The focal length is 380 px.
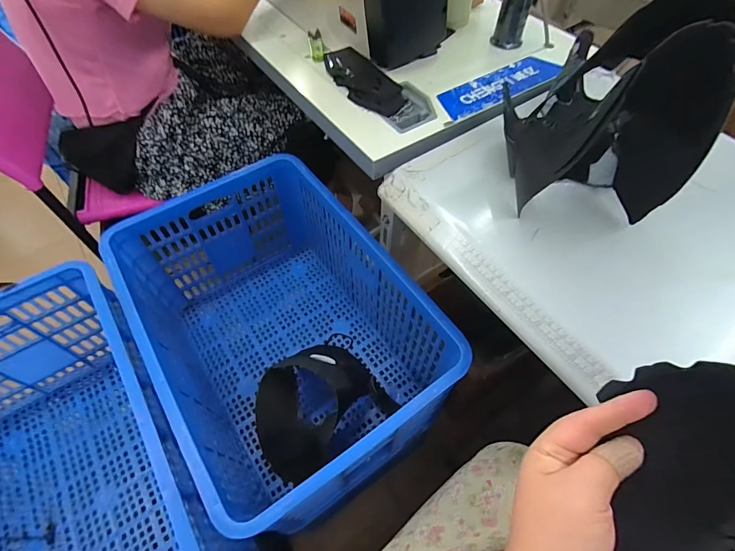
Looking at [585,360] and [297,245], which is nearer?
[585,360]

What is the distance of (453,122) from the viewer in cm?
60.1

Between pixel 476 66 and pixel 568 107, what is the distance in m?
0.20

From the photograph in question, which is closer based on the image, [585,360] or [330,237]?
[585,360]

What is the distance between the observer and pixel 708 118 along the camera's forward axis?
37.4 centimetres

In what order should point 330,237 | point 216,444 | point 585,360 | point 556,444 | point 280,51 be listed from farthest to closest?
point 330,237, point 280,51, point 216,444, point 585,360, point 556,444

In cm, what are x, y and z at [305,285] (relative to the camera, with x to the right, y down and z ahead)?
(-15.8, 2.5, 97.2)

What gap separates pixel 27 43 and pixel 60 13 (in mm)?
137

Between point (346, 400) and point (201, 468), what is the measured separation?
0.819 ft

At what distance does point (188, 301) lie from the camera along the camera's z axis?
92.6 cm

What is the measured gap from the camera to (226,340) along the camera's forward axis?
88.4 cm

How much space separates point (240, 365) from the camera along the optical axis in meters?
0.86

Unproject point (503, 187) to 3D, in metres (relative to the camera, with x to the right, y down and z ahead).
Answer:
(0.190, -0.123, 0.534)

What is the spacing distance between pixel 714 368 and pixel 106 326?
2.350 feet

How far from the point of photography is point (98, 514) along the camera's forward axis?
693mm

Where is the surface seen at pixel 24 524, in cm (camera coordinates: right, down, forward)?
(-62.4, 45.2, 68.3)

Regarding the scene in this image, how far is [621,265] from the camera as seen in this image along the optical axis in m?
0.52

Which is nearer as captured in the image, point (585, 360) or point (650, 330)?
point (585, 360)

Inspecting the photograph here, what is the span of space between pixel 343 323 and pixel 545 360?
54.4 cm

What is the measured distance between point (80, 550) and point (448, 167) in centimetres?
90.3

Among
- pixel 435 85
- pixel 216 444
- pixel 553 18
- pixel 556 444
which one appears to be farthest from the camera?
pixel 553 18

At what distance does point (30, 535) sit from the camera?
2.212 ft

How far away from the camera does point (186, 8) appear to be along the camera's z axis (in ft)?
2.23
